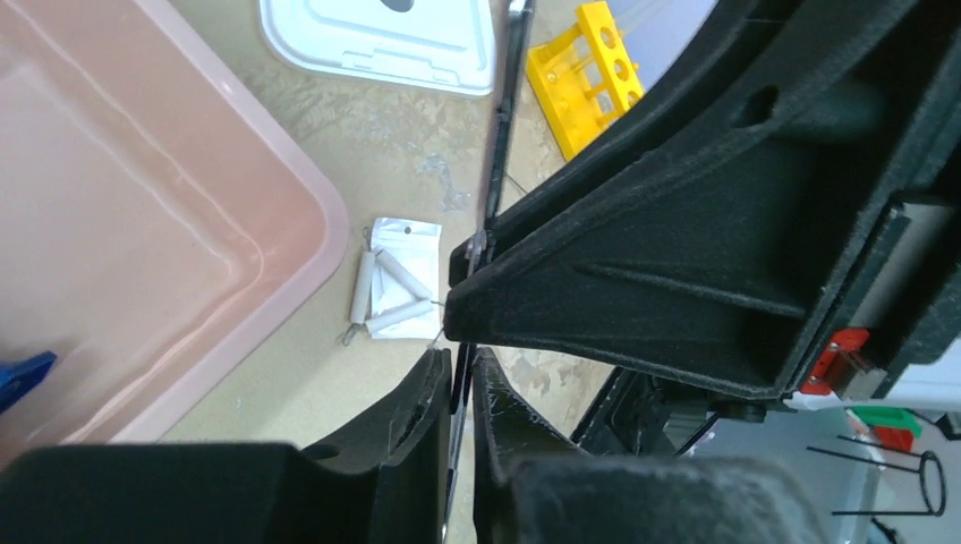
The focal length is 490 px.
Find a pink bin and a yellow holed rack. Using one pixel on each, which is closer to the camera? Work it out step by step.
Pink bin: pixel (175, 214), depth ~ 30.7 cm
Yellow holed rack: pixel (578, 116), depth ~ 52.8 cm
Compare the depths: 30.7 < 52.8
Closer to the camera: pink bin
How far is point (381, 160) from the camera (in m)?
0.402
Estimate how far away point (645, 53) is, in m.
0.617
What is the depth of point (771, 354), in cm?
11.0
